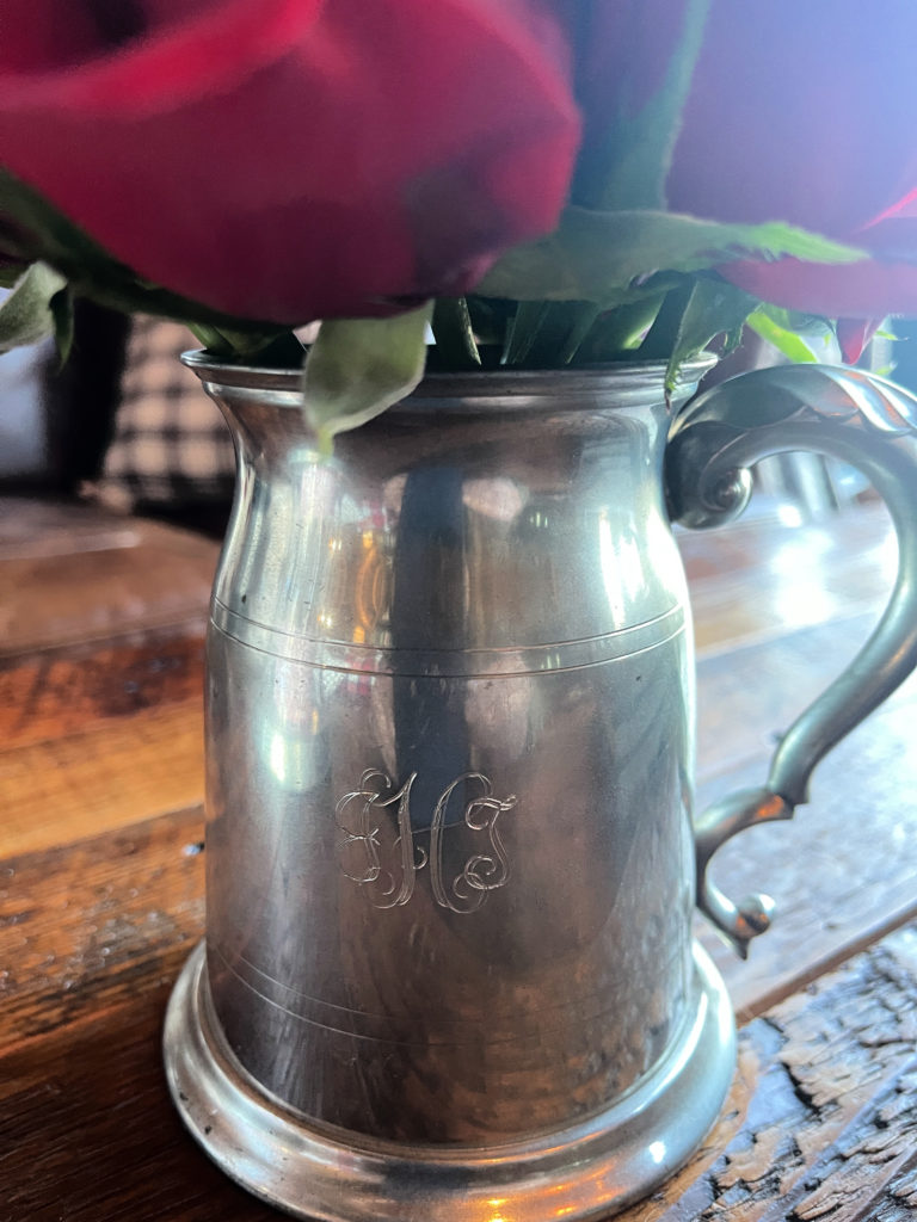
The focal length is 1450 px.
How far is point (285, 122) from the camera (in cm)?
20.1
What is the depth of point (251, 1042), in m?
0.33
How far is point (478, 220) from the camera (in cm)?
21.5
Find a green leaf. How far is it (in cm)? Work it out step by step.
Pixel: (640, 252)
Edge pixels: (478, 285), (860, 252)
Apparent span = sqrt((860 - 478)^2 + (285 - 252)^2) = 383 px
True span ≈ 6.0 cm
Distance = focal length * true span / apparent span = 1450 * 6.0 / 383 = 22.7 cm
